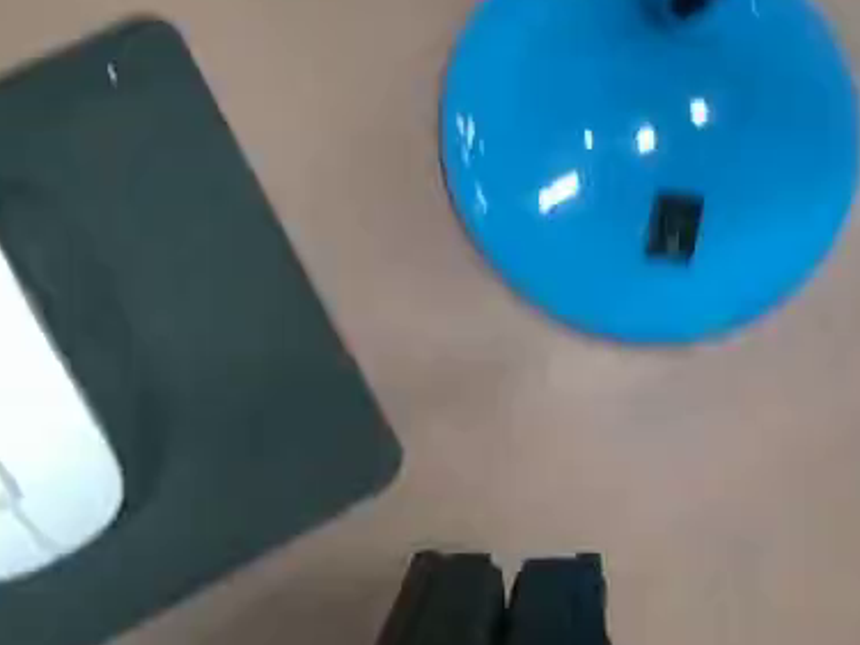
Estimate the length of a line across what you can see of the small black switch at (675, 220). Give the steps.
True size: about 2.0 cm
Edges: (668, 261), (680, 193)
Size in pixels = sqrt((680 - 668)^2 + (261 - 193)^2) = 69 px
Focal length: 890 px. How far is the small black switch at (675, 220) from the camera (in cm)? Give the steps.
Distance = focal length * true size / size in pixels = 890 * 2.0 / 69 = 25.8 cm
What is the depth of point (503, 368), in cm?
28.1
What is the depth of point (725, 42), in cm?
28.9
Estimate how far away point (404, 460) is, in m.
0.275
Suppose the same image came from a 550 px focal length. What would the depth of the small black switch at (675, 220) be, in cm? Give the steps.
Distance = focal length * true size / size in pixels = 550 * 2.0 / 69 = 15.9 cm
